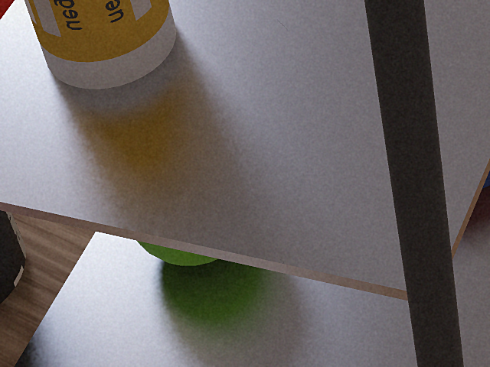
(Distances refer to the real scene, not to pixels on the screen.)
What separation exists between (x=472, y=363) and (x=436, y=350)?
16.2 cm

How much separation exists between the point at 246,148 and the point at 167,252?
5.99 inches

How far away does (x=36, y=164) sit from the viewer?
1.989 feet

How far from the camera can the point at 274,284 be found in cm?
74.5

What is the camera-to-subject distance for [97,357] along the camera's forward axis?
73.2cm

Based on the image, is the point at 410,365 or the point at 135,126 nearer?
the point at 135,126

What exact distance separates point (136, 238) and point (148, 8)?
0.318 feet

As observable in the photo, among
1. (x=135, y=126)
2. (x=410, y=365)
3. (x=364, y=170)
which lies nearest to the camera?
(x=364, y=170)

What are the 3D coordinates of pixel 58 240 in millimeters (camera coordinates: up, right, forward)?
(-29, -95, 795)

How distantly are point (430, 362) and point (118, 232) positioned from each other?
0.410 feet

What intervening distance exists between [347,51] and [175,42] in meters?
0.073

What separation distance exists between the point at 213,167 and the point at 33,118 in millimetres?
83

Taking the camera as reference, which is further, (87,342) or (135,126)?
(87,342)

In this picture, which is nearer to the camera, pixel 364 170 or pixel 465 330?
pixel 364 170

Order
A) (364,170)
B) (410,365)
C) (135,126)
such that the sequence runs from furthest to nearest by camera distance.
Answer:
(410,365) > (135,126) > (364,170)

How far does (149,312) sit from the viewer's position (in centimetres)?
74.6

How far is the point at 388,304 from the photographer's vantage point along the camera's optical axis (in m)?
0.725

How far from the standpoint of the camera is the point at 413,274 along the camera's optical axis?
1.676 feet

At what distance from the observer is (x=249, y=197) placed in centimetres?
57.5

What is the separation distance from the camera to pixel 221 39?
2.093 feet

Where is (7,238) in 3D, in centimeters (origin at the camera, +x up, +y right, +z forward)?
(-2.7, -11.5, 75.6)

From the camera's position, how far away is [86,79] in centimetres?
62.7

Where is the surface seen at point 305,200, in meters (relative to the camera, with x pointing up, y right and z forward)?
(-0.006, 0.022, 0.569)
